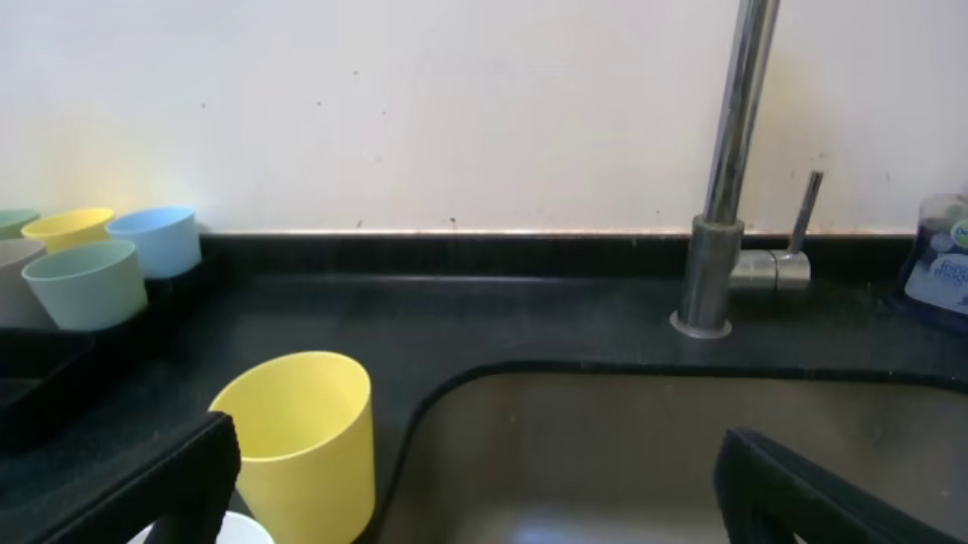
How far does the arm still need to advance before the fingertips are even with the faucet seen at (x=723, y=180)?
Roughly 0.276 metres.

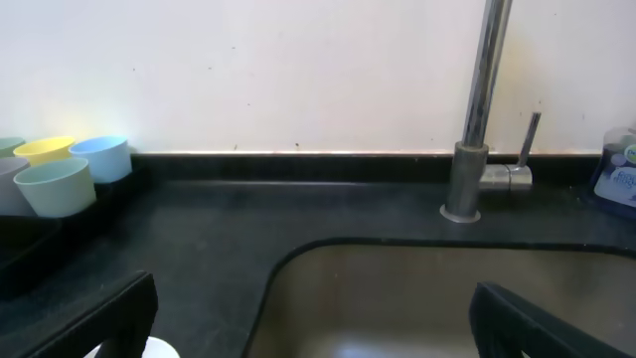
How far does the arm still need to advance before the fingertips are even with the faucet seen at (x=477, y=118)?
Roughly 0.275 metres.

